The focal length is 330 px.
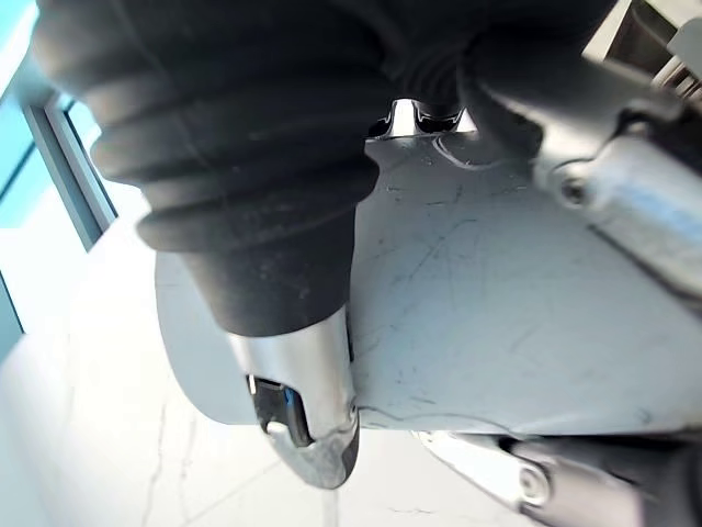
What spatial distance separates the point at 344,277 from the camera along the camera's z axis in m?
0.07

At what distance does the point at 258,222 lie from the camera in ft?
0.17

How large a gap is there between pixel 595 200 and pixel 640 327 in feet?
0.10

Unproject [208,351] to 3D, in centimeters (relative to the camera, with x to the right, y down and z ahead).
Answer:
(-3.7, 2.1, 9.3)

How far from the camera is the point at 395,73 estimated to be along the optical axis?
0.06 meters

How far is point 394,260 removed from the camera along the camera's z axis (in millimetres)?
83

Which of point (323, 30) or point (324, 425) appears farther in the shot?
point (324, 425)

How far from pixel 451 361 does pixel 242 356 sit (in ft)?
0.16

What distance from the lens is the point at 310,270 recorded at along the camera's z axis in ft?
0.20

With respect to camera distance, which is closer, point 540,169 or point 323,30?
point 323,30

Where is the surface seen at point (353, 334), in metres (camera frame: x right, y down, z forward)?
(0.003, 0.015, 0.087)

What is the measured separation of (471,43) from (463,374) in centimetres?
7.1

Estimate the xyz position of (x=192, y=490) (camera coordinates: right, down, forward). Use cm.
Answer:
(-27.1, 38.4, 59.8)

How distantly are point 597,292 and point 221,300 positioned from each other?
8.0 cm

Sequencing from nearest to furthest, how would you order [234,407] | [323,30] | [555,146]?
[323,30]
[555,146]
[234,407]

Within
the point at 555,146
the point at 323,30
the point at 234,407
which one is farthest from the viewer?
the point at 234,407

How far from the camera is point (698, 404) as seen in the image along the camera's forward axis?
7.5cm

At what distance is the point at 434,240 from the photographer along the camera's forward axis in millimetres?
80

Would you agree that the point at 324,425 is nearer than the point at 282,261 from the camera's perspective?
No

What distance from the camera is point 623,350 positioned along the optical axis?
0.07 meters

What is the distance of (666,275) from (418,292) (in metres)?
0.05

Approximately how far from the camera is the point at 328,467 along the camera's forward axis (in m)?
0.09
